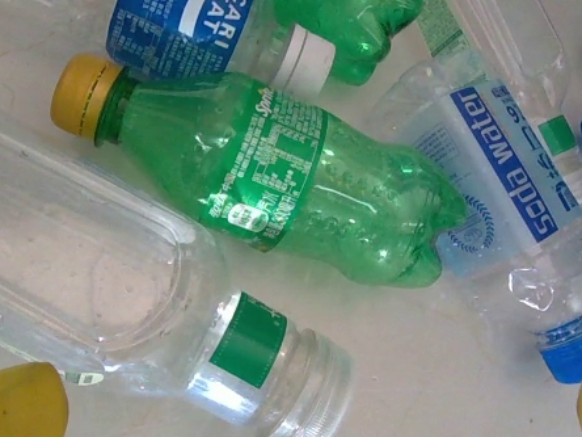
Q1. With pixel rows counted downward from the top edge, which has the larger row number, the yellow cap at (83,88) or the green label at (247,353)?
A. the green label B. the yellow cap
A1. A

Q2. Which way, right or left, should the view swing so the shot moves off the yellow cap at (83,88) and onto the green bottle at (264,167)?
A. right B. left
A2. A

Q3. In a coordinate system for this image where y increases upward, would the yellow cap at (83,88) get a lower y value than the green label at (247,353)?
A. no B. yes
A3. A

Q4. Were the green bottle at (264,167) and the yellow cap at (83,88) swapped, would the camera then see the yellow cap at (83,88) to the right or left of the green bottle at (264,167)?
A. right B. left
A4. A

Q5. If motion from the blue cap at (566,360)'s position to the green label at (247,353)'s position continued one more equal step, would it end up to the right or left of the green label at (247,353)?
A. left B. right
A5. A

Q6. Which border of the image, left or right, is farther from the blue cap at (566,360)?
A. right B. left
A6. B

